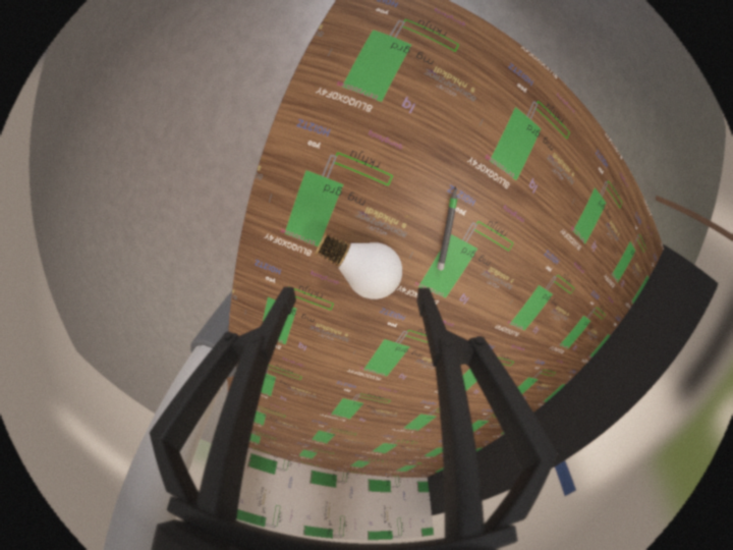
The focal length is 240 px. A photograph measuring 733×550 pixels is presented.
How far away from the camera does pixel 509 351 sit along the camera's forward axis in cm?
33.2

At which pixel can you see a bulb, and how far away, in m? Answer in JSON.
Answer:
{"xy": [363, 265], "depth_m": 0.210}

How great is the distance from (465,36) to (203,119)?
1260mm

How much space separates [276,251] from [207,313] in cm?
153.0

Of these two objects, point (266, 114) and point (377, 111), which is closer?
point (377, 111)

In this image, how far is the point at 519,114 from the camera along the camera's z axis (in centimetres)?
17.7

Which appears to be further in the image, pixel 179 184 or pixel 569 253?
pixel 179 184

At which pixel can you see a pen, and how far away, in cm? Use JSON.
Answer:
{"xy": [448, 230], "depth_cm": 23.4}

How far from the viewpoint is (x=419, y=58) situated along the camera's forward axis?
15.9cm

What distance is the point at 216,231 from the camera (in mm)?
1126

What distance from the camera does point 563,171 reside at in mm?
200

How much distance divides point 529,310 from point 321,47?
0.406 m

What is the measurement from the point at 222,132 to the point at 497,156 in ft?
3.954

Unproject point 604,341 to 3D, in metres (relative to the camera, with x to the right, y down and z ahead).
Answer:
(0.528, 0.148, 0.342)

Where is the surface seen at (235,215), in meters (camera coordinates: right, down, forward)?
(-0.663, -0.302, 1.088)

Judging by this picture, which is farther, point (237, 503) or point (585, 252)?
point (585, 252)

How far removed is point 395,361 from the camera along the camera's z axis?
1.097 ft

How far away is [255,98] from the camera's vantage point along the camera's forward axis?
2.682 feet

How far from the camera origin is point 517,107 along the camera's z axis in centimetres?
17.4
